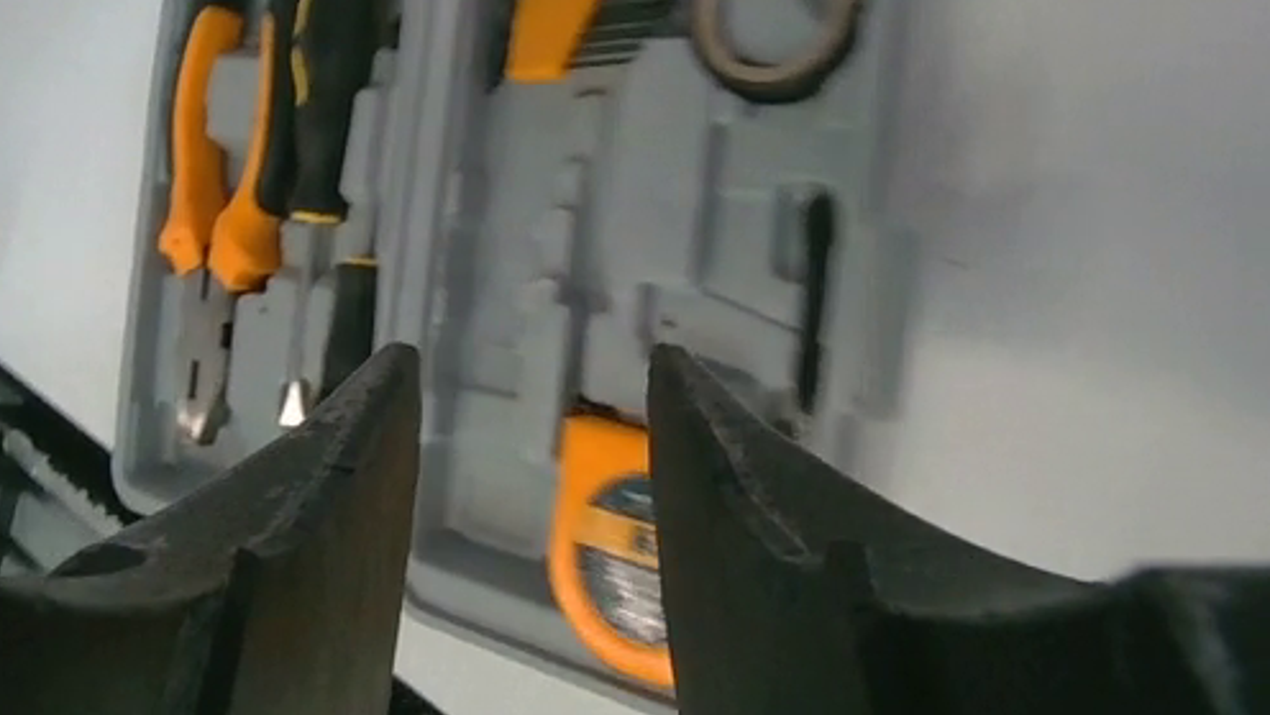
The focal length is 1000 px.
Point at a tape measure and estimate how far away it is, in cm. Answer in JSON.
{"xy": [605, 549], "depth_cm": 24.3}
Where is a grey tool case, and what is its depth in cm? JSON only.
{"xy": [605, 211], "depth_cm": 26.8}
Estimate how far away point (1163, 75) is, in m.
0.210
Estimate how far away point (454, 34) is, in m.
0.282
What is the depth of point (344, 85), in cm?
30.6
